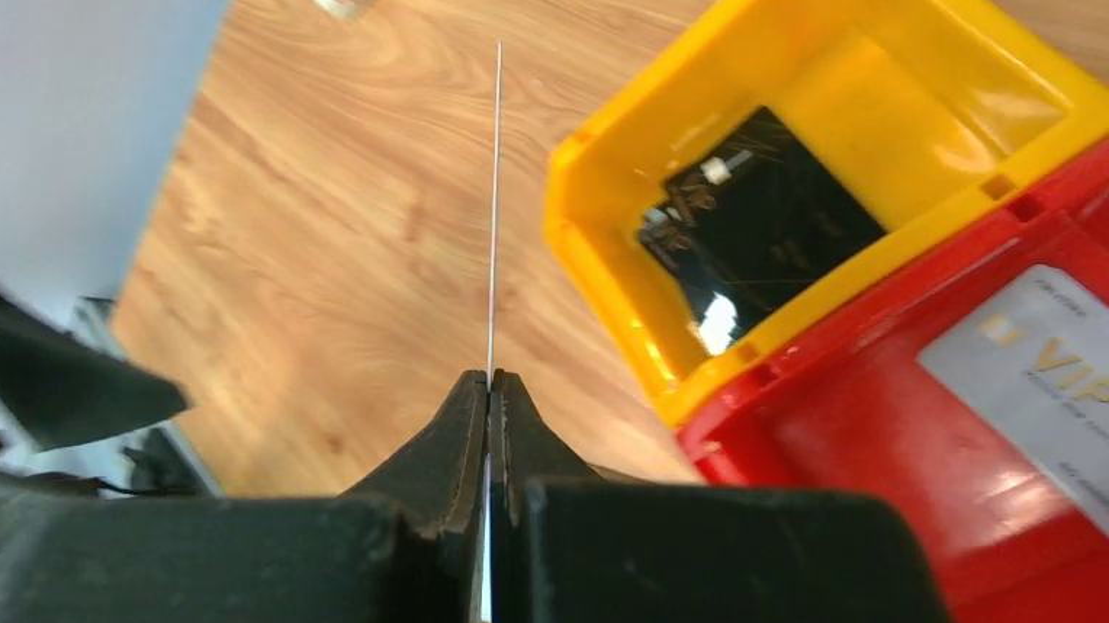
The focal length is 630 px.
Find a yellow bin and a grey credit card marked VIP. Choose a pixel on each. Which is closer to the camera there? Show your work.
Yellow bin: pixel (931, 102), depth ≈ 25.7 cm
Grey credit card marked VIP: pixel (1016, 357), depth ≈ 23.3 cm
Depths: 23.3 < 25.7
Closer to the camera: grey credit card marked VIP
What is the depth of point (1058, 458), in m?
0.227
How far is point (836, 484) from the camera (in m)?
0.268
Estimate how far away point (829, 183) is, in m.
0.276
